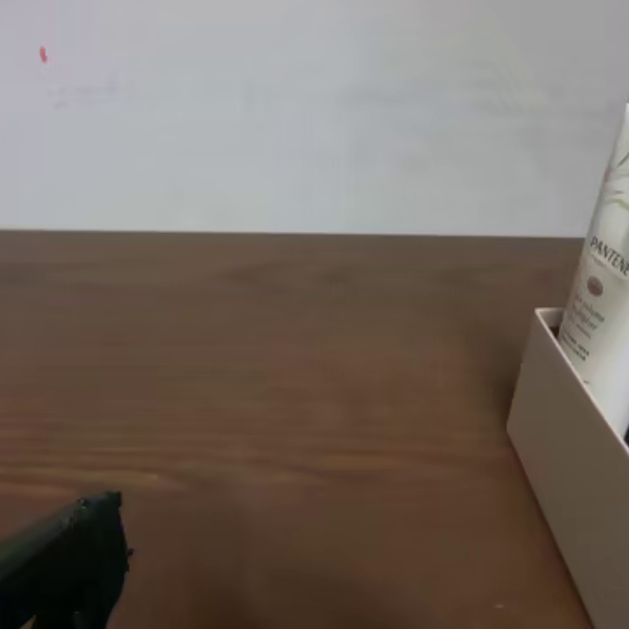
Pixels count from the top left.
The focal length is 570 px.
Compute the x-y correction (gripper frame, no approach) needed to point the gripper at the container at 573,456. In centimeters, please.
right 9.0, then down 10.7

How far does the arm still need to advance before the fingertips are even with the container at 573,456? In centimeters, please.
14.2

